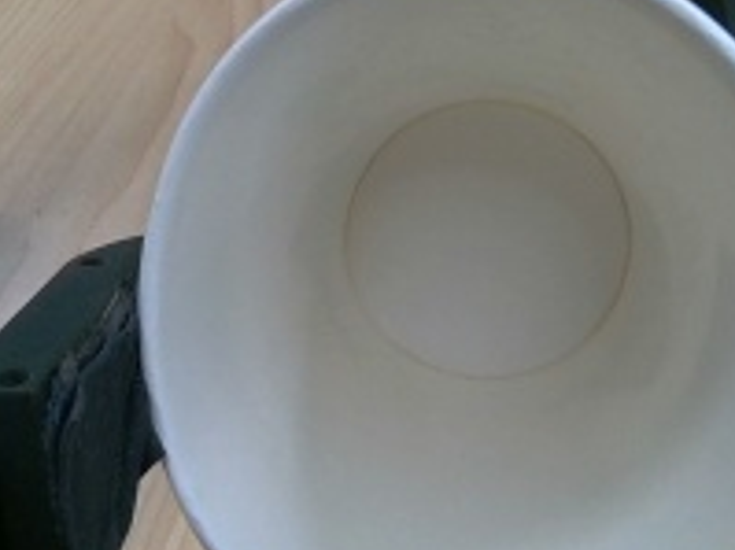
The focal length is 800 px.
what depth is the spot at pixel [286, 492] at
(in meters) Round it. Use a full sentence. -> The spot at pixel [286, 492] lies at roughly 0.09 m from the camera.
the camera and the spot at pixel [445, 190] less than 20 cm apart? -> yes
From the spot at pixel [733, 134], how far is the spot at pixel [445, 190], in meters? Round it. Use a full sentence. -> Measured point to point, the spot at pixel [733, 134] and the spot at pixel [445, 190] are 0.06 m apart.
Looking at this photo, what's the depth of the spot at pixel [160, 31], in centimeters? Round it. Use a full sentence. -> The spot at pixel [160, 31] appears at a camera distance of 34 cm.
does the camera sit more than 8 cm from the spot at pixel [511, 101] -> yes
